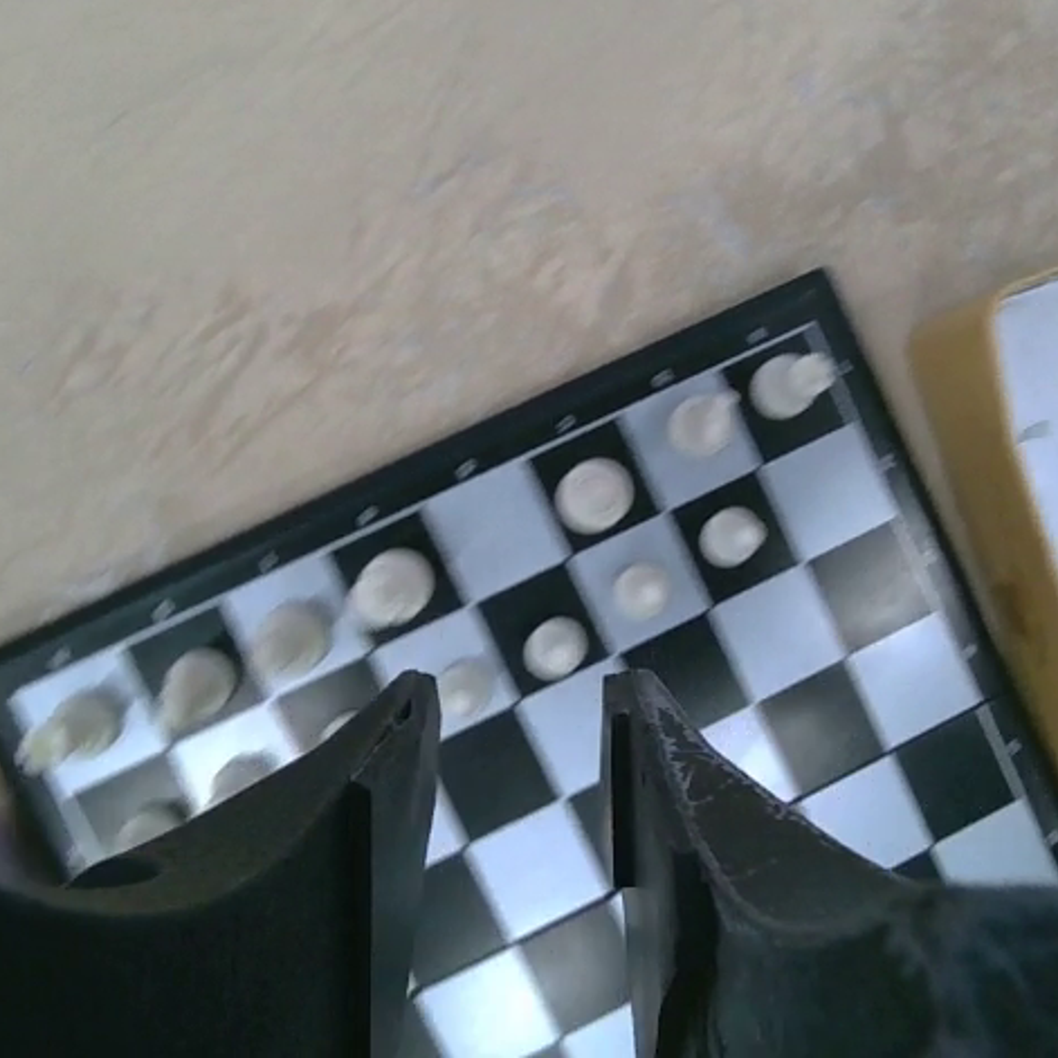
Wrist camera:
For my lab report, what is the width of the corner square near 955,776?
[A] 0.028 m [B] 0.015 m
[A]
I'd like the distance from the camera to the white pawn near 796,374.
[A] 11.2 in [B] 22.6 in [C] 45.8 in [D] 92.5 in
[A]
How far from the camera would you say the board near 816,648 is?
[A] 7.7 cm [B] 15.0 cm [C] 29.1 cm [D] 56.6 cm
[C]
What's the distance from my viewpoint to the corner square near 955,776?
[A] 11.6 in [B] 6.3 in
[A]
